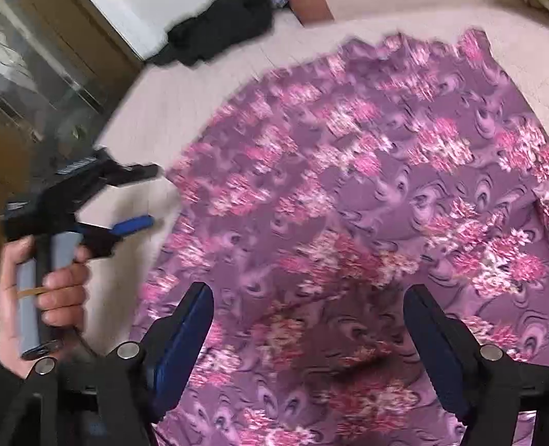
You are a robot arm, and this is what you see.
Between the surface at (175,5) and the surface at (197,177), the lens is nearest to the surface at (197,177).
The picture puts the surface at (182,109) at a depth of 53.8 cm.
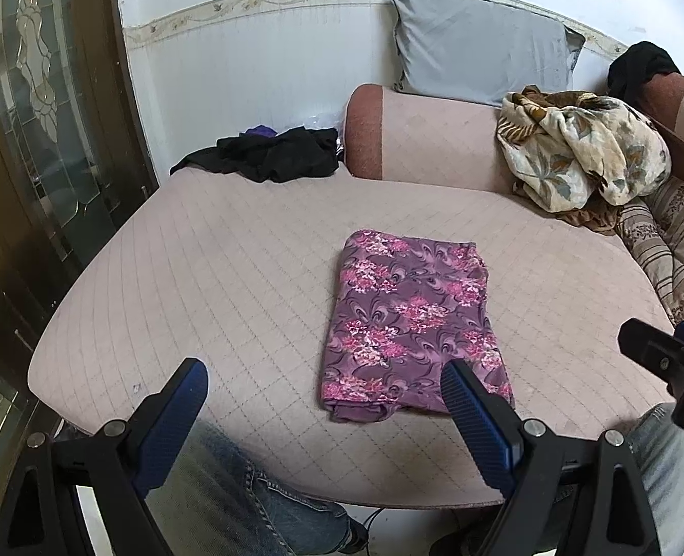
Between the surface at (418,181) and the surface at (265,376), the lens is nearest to the surface at (265,376).
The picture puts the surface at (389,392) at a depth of 33.8 cm.
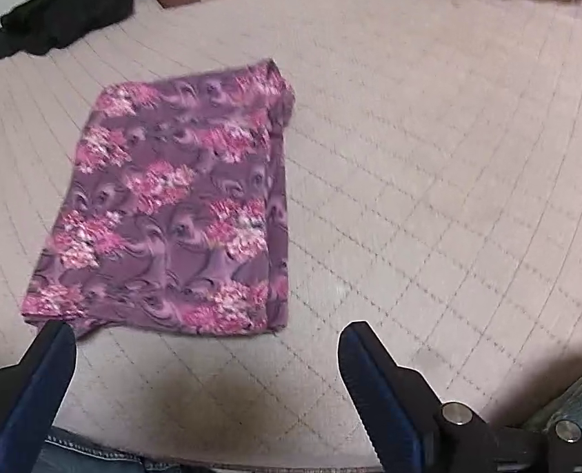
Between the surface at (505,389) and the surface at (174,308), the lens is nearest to the surface at (505,389).
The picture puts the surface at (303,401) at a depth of 27.2 cm.
